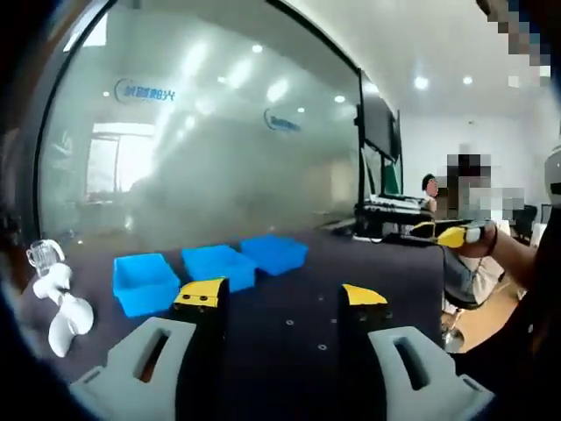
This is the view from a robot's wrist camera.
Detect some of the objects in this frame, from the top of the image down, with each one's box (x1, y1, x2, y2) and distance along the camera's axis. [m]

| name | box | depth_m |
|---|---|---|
| black monitor | [359, 71, 401, 162] | 0.799 |
| blue plastic bin | [240, 234, 308, 275] | 0.543 |
| blue plastic bin | [181, 245, 256, 292] | 0.427 |

